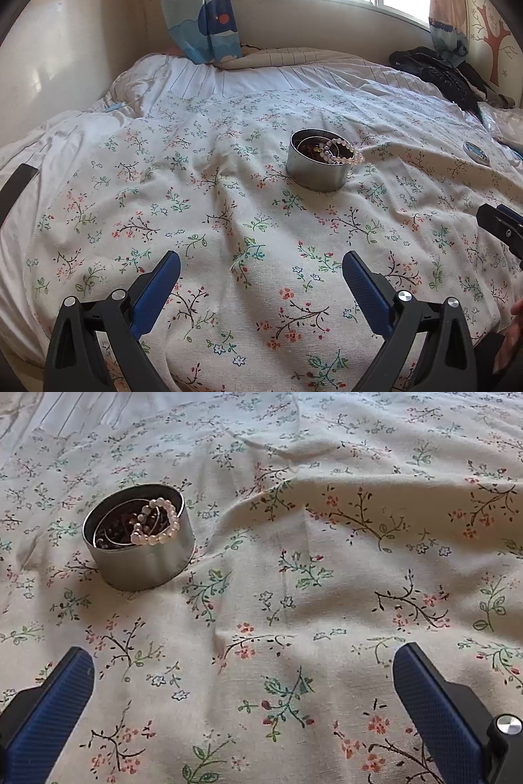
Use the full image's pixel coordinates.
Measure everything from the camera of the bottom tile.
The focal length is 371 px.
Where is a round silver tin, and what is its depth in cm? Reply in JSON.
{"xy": [140, 553], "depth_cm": 29.4}
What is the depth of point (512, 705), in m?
0.13
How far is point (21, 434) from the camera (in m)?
0.67
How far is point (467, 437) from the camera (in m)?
0.32
